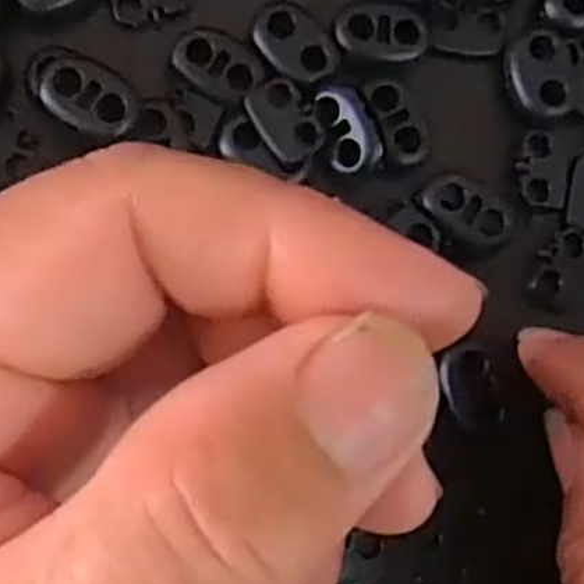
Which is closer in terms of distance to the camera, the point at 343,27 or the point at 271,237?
the point at 271,237

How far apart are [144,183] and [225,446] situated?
29mm

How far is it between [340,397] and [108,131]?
109 mm

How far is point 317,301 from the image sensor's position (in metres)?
0.099

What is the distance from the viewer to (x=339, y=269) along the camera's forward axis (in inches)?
3.91

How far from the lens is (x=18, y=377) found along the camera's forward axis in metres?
0.094

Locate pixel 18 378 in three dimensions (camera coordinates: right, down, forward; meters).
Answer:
(-0.028, 0.009, 0.094)

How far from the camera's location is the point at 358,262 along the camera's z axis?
0.100 metres

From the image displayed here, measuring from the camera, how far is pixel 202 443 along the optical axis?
0.289 ft

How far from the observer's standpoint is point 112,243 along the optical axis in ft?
0.311

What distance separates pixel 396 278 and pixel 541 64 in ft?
0.410

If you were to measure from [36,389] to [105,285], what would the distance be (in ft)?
0.044

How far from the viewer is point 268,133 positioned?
0.632ft

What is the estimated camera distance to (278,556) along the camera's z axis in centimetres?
8.6

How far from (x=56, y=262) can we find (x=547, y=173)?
143mm

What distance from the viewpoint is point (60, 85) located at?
18.2 centimetres

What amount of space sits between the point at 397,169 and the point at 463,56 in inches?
1.25

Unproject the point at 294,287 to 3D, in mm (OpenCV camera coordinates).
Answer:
(0, 0, 99)

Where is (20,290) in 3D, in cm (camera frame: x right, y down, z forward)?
(-2.8, 0.0, 9.1)

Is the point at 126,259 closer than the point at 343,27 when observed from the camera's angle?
Yes

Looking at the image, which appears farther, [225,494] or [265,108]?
[265,108]
